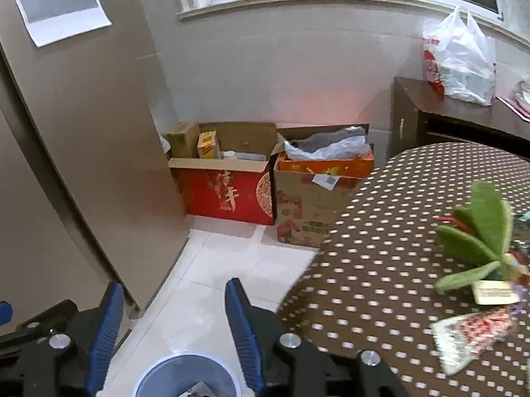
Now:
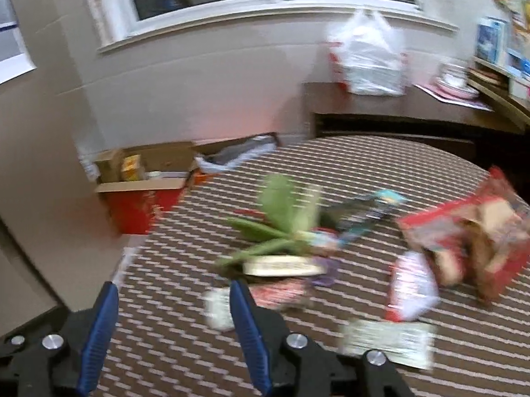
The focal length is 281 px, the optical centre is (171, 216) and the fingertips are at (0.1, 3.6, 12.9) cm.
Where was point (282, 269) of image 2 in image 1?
[493, 296]
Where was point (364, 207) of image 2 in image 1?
[526, 230]
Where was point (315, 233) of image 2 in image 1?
[511, 256]
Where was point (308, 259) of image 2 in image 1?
[508, 285]
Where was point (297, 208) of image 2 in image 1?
[502, 227]
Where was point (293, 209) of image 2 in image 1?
[500, 228]
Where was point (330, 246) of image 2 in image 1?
[525, 272]
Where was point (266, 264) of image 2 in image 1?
[482, 290]
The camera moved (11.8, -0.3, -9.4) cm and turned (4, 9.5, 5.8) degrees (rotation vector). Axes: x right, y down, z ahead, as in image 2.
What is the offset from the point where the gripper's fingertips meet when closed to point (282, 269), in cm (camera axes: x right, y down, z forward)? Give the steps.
In image 1: (493, 296)
Lens distortion: too large to triangulate
Depth ~ 20.3 cm
Right of the camera ~ 8.6 cm
Down from the camera ~ 4.1 cm
Offset = (right, down, depth) - fingertips = (8.6, 4.1, 20.3) - (0.1, 3.6, 12.9) = (8.5, 0.5, 7.4) cm
Between the fingers? no
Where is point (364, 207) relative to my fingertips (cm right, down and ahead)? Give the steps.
In image 1: (526, 230)
Lens distortion: too large to triangulate
Depth ~ 22.6 cm
Right of the camera ~ 18.7 cm
Down from the camera ~ -0.9 cm
Offset = (right, down, depth) - fingertips = (18.7, -0.9, 22.6) - (0.1, 3.6, 12.9) = (18.6, -4.5, 9.7) cm
Between the fingers? no
